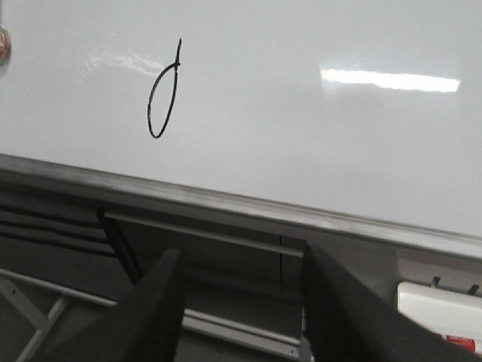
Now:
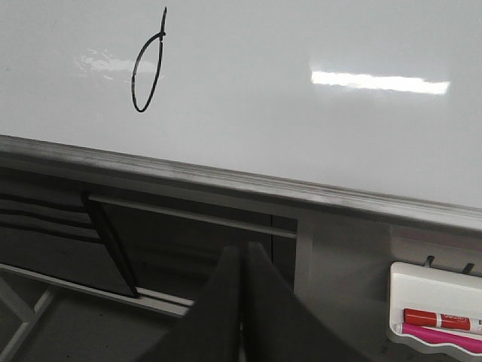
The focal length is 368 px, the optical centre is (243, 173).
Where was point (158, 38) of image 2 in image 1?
[173, 68]
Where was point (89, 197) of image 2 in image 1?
[104, 214]
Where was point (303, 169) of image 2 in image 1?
[312, 195]
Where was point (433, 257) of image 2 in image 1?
[439, 278]
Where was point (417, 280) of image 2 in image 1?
[424, 300]
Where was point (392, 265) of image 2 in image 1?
[399, 284]
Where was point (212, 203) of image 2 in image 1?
[223, 223]
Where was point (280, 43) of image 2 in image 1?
[290, 76]
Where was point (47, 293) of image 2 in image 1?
[59, 302]
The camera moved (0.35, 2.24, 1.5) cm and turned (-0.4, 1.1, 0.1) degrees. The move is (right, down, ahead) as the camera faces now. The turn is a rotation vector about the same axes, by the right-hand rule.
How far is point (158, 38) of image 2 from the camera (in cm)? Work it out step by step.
Same point in image 1: (173, 68)
Lens distortion: small
With the camera's turn undone = (173, 68) rotated by (0.4, -1.1, -0.1) degrees = (165, 65)
Disparity in y = 65 - 38 = 27 px
Pixels from centre = 65 - 173 = -108 px
Depth = (focal length * move down - pixels from centre * move ahead) / disparity = (368 * 2.24 - (-108) * 1.5) / 27 = (824.32 - (-162)) / 27 = 986.32 / 27 = 36.5 cm
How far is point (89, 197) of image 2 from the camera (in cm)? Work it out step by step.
Same point in image 1: (104, 214)
Lens distortion: small
With the camera's turn undone = (104, 214) rotated by (0.4, -1.1, -0.1) degrees = (96, 212)
Disparity in y = 212 - 197 = 15 px
Pixels from centre = 212 - 173 = 39 px
Depth = (focal length * move down - pixels from centre * move ahead) / disparity = (368 * 2.24 - 39 * 1.5) / 15 = (824.32 - 58.5) / 15 = 765.82 / 15 = 51.1 cm
